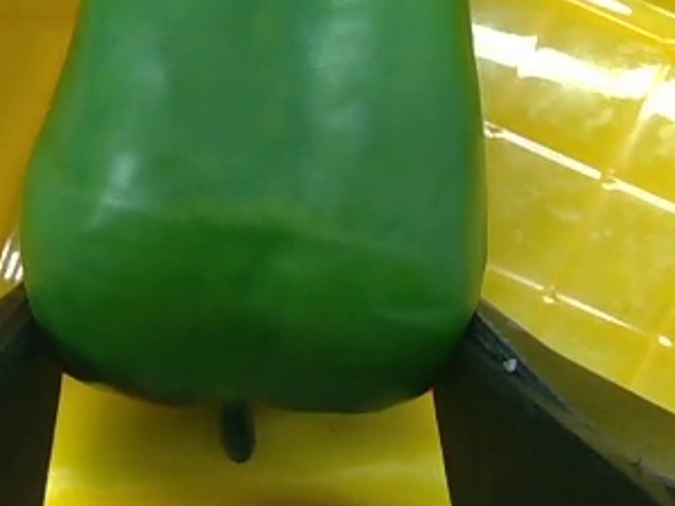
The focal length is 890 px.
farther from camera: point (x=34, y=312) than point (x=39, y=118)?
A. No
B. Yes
A. No
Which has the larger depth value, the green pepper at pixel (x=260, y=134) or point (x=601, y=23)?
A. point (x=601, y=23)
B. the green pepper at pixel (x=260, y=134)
A. point (x=601, y=23)
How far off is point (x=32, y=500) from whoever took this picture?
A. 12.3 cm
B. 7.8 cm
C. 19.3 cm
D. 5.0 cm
A. 12.3 cm
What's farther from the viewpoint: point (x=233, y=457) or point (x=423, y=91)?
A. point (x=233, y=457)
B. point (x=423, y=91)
A. point (x=233, y=457)
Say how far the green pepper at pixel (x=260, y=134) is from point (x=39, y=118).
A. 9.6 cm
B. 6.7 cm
B. 6.7 cm
